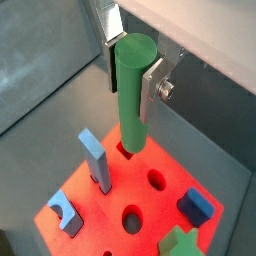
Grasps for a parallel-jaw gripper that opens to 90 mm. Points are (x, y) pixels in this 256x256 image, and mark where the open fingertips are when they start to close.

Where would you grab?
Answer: [[178, 186], [209, 233]]

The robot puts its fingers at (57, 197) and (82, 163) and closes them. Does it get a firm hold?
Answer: No

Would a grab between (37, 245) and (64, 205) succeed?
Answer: No

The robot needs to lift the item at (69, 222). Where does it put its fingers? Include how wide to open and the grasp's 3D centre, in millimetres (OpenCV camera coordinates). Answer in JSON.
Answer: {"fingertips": [[56, 229], [79, 201]], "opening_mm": 44, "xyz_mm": [-88, 102, 243]}

